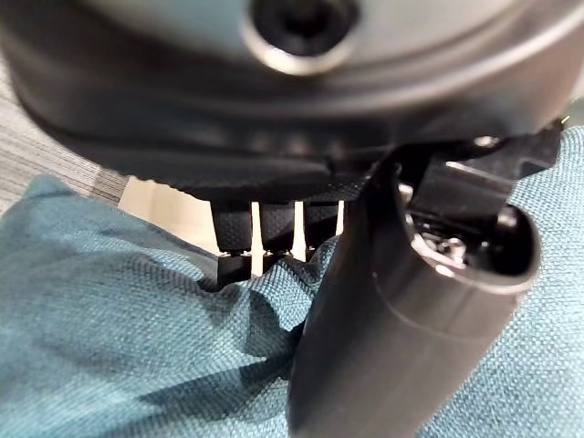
Depth reading at the spot at pixel [501, 149], in mm? Roughly is fine.
Answer: ~61 mm
What is the Euclidean distance between the spot at pixel [477, 225] and the spot at pixel [522, 137], in mm? Roughly is fine.
Answer: ~21 mm
Find the distance between the spot at pixel [332, 46] and the camera. I need it in mm. Roughly is fine.
Answer: ~46 mm
How far into the scene is the spot at pixel [477, 225], counting from the camera, in mm? Roughly is fine.
Answer: ~65 mm
How much distance separates the camera from the spot at pixel [57, 91], in mm? Roughly is fine.
Answer: ~51 mm
Depth of the spot at pixel [435, 241] from the viewer, in mm? Roughly is fine.
Answer: ~61 mm
Tell me how far into the scene the spot at pixel [522, 137] sits, measured from the camera. I need it in mm. Roughly is fine.
Answer: ~61 mm
